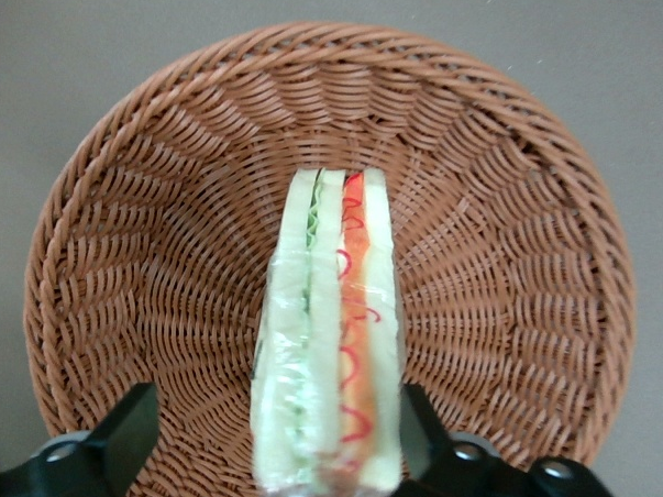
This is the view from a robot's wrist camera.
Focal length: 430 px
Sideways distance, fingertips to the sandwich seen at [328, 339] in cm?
right: 1.7 centimeters
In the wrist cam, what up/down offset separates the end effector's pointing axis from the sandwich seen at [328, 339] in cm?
up: 2.1 centimeters
